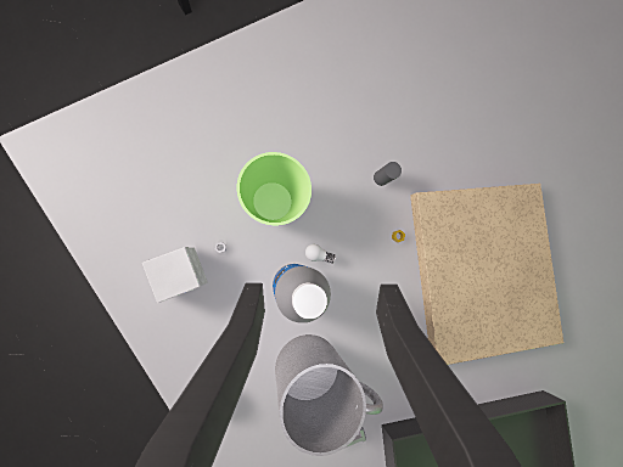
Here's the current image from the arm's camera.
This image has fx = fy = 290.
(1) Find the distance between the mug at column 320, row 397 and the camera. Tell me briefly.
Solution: It's roughly 38.8cm from the lens.
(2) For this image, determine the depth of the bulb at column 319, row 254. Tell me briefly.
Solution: It's roughly 38.5cm from the lens.
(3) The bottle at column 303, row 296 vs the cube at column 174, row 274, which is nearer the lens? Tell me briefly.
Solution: The bottle sits closer.
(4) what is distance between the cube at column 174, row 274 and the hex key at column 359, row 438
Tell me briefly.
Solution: They're about 32.1cm apart.
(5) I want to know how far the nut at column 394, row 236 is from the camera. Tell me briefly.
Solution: It's about 41.8cm away.
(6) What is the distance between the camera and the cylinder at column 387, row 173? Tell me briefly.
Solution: That's 38.7cm.
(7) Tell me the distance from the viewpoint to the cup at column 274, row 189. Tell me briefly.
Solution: The cup at column 274, row 189 sits about 39.9cm away.
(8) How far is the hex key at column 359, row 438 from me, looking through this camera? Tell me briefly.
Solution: About 39.2cm.
